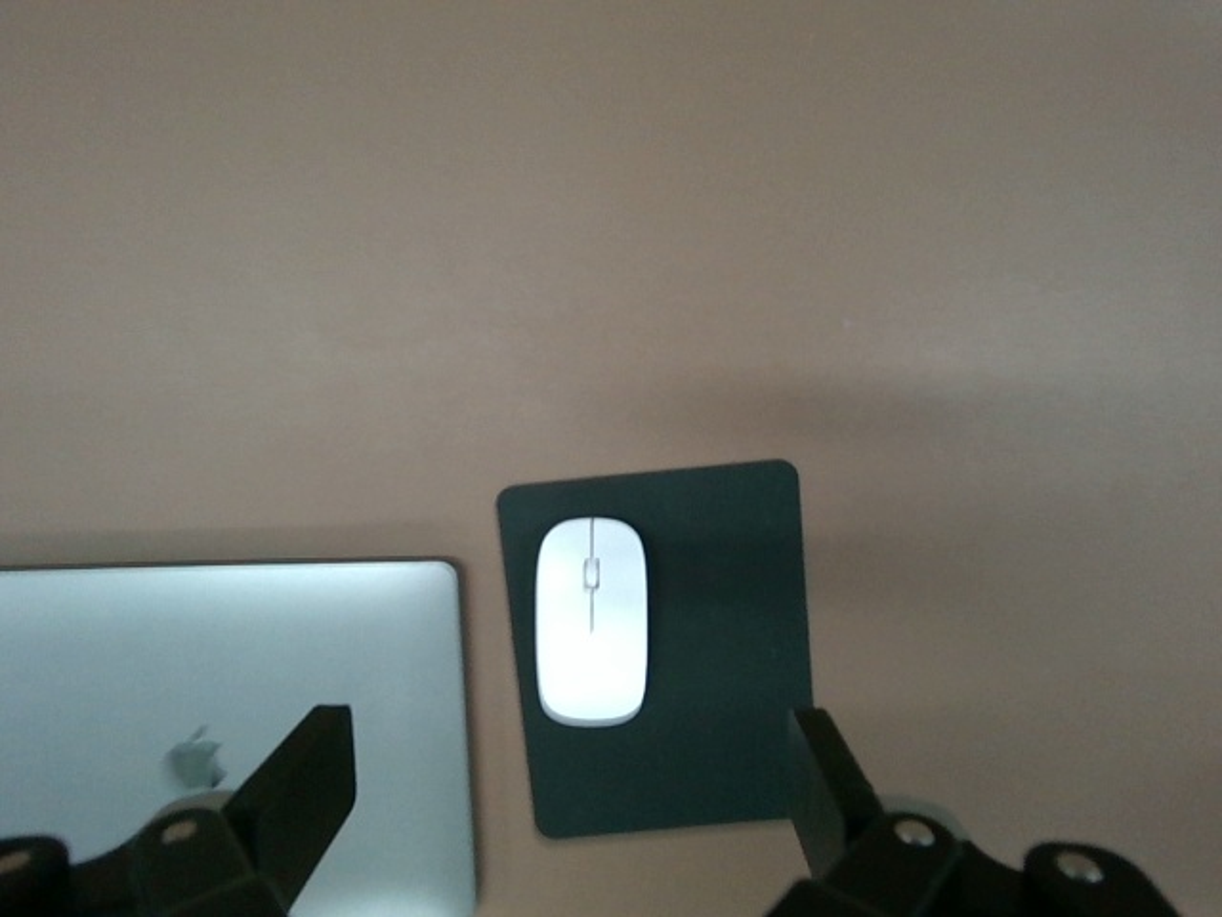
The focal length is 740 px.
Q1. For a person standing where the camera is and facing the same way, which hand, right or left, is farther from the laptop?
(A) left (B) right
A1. (B)

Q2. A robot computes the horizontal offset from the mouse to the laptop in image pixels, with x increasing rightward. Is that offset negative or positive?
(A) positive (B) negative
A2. (B)

